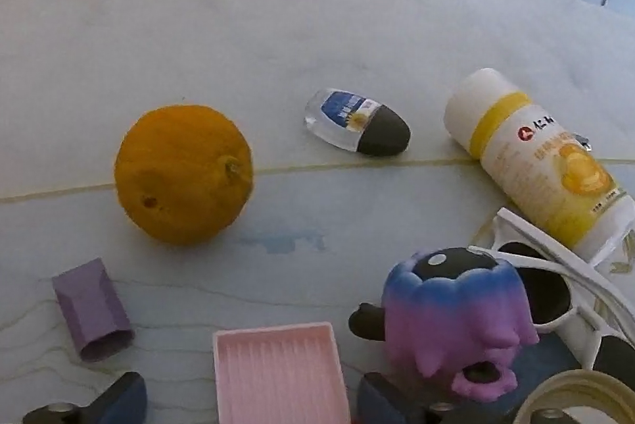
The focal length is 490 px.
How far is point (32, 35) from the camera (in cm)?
31.0
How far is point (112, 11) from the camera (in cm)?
32.6
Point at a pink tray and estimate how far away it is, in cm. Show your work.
Pixel: (281, 382)
Edges: (217, 394), (344, 383)
Size in the image = sqrt((344 - 217)^2 + (394 - 383)^2) = 127 px
Real size ≈ 4.4 cm
Distance from the camera = focal length * real size / size in the image = 490 * 4.4 / 127 = 17.0 cm
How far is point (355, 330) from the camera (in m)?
0.163
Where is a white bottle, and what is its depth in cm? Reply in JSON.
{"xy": [565, 192], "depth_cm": 18.0}
